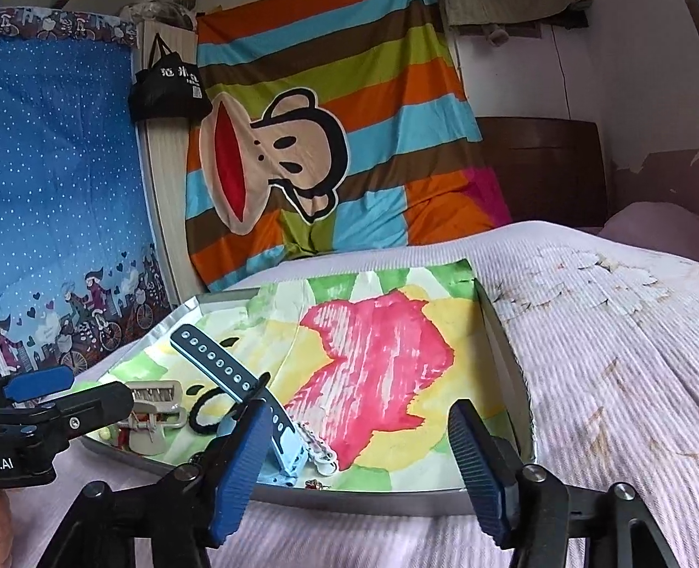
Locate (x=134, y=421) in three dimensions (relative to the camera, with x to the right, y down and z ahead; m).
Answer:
(-0.161, 0.097, 0.197)

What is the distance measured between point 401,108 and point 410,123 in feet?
0.274

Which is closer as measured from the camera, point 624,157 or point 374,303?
point 374,303

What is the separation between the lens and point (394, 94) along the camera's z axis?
4.343 ft

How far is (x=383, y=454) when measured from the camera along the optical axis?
0.185 metres

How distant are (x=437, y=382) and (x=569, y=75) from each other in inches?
68.99

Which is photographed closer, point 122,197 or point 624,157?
point 122,197

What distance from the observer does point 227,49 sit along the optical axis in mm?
1356

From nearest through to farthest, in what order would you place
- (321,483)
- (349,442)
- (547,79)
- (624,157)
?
(321,483) < (349,442) < (624,157) < (547,79)

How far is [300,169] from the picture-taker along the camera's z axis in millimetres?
1411

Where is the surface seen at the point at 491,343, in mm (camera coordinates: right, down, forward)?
(116, 46, 255)

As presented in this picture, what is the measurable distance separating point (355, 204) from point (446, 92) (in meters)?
0.670

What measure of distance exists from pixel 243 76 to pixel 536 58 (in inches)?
56.06

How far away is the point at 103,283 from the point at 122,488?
949mm

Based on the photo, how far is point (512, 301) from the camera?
29.7 cm

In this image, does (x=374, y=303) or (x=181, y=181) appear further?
(x=181, y=181)

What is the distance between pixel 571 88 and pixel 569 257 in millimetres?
1503

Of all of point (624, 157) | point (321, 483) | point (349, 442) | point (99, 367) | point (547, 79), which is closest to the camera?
point (321, 483)

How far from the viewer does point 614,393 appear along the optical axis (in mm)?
157

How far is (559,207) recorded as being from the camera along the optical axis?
4.316ft

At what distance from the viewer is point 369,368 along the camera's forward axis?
27.0cm

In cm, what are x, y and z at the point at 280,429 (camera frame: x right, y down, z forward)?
(-3.8, 7.8, 16.8)

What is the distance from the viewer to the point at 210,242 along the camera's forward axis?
53.24 inches
